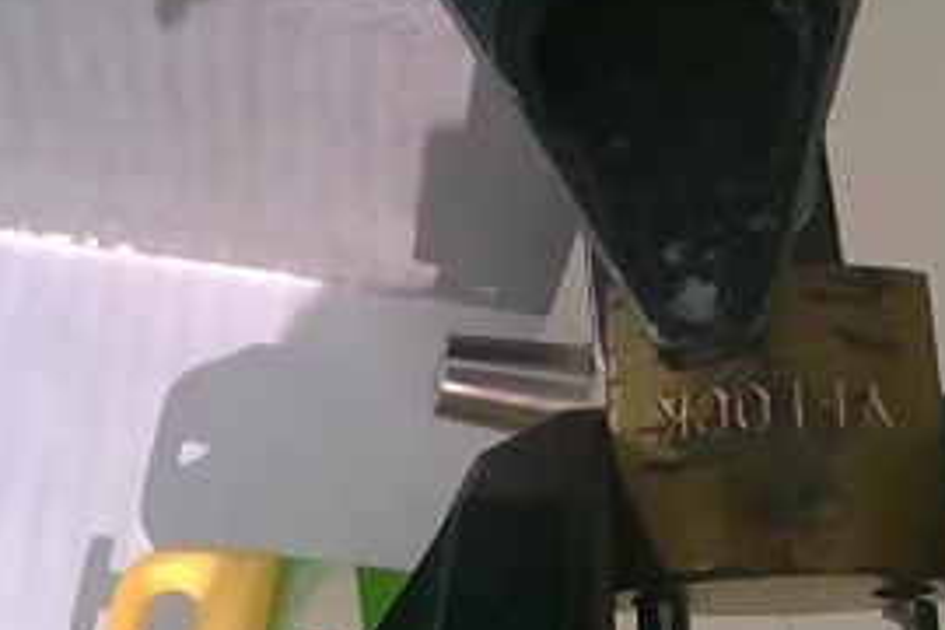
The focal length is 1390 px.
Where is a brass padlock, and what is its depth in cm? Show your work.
Pixel: (792, 456)
Edges: (614, 434), (939, 421)
Apparent span = √((939 − 614)² + (434 − 421)²) = 325 px
Real span ≈ 2.2 cm
Depth = focal length × real span ÷ apparent span = 1390 × 2.2 ÷ 325 = 9.4 cm
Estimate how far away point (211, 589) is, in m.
0.61
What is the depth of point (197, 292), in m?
0.78
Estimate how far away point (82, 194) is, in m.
0.77
